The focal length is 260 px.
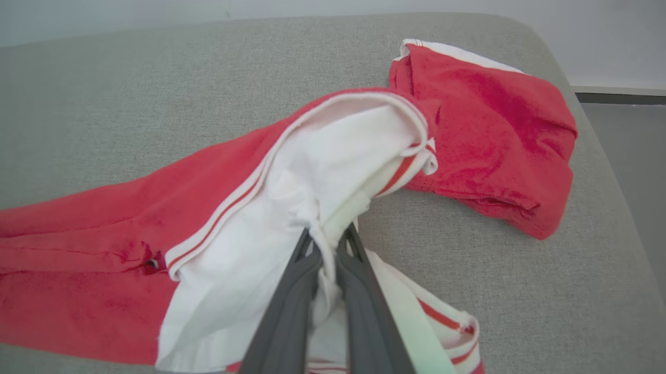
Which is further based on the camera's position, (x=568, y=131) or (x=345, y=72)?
(x=345, y=72)

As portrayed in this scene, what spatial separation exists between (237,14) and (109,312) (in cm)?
54.5

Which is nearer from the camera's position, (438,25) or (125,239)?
(125,239)

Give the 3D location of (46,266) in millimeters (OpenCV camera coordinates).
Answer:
(-225, 63, 190)

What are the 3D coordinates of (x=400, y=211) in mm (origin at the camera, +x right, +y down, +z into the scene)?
(56, 20, 212)

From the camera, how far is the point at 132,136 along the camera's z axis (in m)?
0.25

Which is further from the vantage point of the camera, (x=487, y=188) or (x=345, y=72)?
(x=345, y=72)

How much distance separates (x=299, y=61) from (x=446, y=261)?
0.831 feet

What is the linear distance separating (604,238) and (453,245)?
13.4 cm

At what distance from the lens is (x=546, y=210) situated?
16.7cm

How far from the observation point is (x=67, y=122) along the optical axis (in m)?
0.27

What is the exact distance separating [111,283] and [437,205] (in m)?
0.26

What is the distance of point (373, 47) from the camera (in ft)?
0.99

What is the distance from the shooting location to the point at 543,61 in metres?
0.30

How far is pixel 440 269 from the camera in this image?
19.8 cm

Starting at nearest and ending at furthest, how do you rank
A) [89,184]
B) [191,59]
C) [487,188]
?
[487,188] → [89,184] → [191,59]

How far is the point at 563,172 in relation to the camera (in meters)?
0.18

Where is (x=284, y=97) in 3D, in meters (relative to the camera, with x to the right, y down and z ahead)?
(-0.049, -0.091, 0.263)

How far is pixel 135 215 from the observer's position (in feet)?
0.67

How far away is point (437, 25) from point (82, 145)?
42.8cm

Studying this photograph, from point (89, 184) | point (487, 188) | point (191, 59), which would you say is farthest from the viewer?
point (191, 59)

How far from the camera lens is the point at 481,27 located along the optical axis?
1.071ft

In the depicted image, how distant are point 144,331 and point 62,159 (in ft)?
0.67
